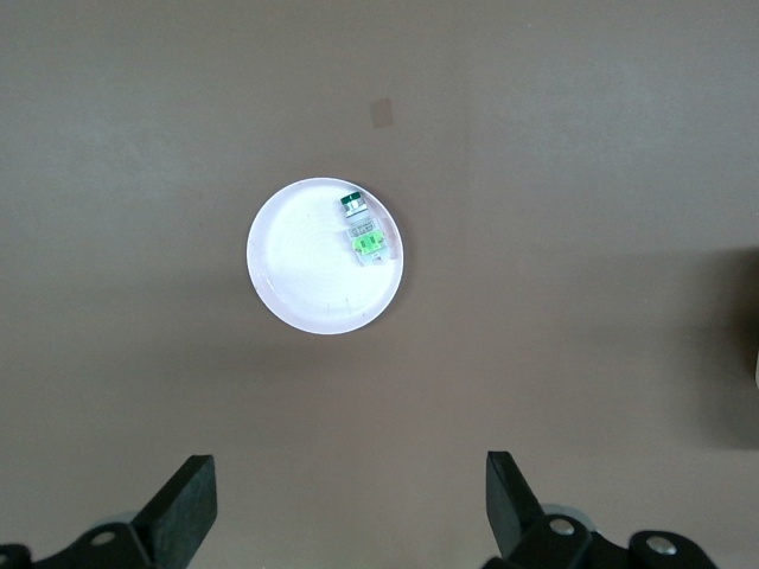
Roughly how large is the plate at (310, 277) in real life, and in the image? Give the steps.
Physical span ≈ 18.4 cm
Edges: (324, 178), (324, 333)
Apparent span = 333 - 178 = 155 px
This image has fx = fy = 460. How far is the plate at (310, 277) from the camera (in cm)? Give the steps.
Distance from the camera = focal length · physical span / apparent span = 460 · 18.4 / 155 = 54.6 cm
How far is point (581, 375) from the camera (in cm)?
56.3
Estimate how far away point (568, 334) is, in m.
0.554
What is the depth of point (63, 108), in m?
0.538
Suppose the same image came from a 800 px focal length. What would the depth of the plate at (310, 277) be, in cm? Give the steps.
Distance from the camera = focal length · physical span / apparent span = 800 · 18.4 / 155 = 95.0 cm
